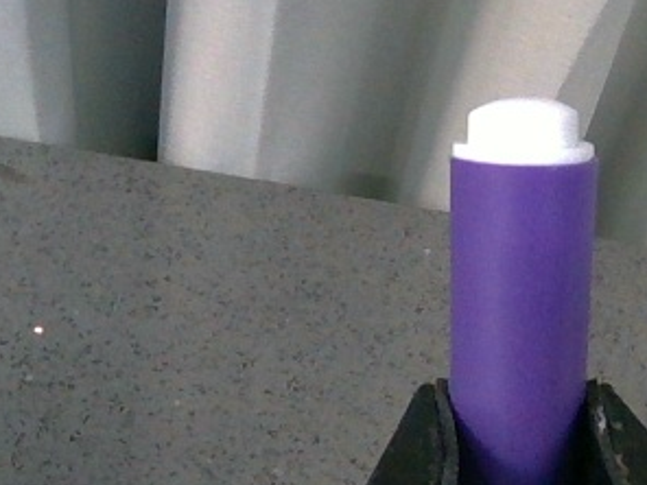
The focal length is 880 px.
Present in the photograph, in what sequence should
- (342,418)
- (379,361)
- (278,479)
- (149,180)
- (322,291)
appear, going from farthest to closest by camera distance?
1. (149,180)
2. (322,291)
3. (379,361)
4. (342,418)
5. (278,479)

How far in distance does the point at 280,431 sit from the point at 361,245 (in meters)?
0.12

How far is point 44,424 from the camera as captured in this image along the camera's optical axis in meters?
0.29

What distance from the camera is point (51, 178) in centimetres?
39.8

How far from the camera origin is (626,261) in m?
0.43

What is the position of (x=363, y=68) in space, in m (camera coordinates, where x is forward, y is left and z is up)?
(0.416, -0.020, 0.083)

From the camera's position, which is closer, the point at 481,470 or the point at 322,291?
the point at 481,470

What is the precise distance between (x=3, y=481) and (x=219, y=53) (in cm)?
19.4

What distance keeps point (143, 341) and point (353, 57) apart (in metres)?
0.17

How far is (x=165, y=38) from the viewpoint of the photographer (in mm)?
401

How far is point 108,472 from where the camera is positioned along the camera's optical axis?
0.28 m

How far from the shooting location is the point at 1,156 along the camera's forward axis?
40.2 centimetres

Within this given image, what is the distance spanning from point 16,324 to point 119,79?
0.483ft

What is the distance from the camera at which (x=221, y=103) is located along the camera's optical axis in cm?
39.8

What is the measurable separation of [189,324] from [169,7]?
141 mm

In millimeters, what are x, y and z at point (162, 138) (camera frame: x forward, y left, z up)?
(430, 76, 50)

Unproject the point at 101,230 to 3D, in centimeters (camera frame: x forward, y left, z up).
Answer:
(37.5, 9.1, 0.5)

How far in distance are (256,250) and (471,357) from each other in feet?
0.98

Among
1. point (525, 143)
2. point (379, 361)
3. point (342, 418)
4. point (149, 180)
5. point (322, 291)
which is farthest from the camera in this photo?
point (149, 180)

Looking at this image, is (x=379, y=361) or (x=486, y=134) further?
(x=379, y=361)

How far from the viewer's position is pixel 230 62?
1.258 feet

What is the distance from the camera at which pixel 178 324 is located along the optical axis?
0.34 metres
